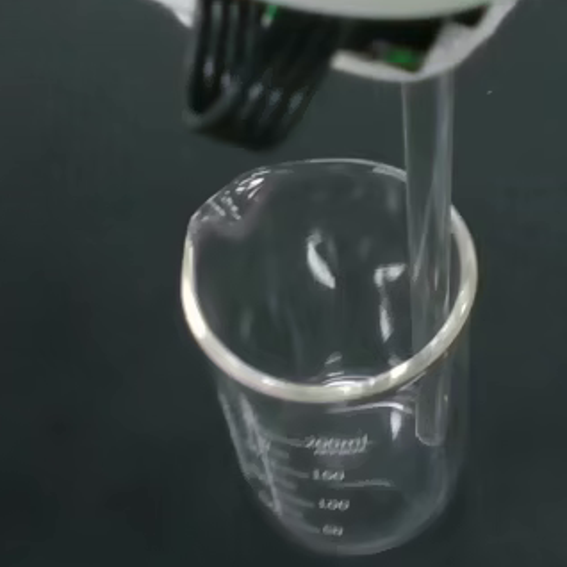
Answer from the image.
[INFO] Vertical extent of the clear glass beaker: 0.098 m.
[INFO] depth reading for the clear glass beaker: 0.241 m.
